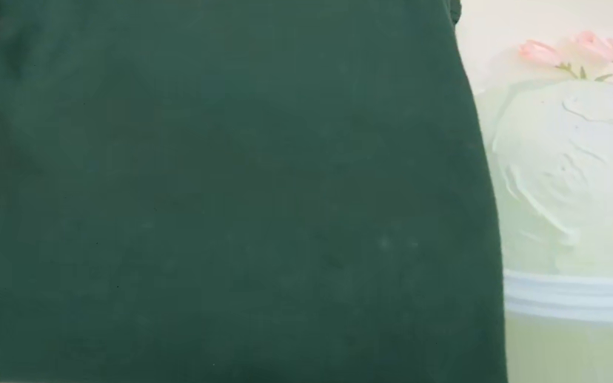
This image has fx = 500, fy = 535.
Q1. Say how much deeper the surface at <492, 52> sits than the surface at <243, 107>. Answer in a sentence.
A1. The additional distance from the camera to the surface at <492, 52>, beyond the surface at <243, 107>, is 7.3 cm.

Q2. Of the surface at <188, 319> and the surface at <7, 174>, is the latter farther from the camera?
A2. Yes.

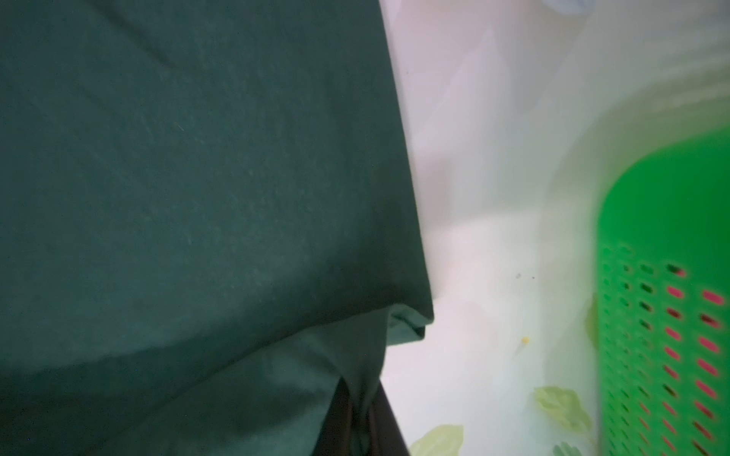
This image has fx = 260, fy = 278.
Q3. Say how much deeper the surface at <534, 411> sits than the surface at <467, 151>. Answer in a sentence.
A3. The additional distance from the camera to the surface at <534, 411>, beyond the surface at <467, 151>, is 2.6 cm.

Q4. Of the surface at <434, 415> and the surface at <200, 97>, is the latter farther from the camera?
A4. No.

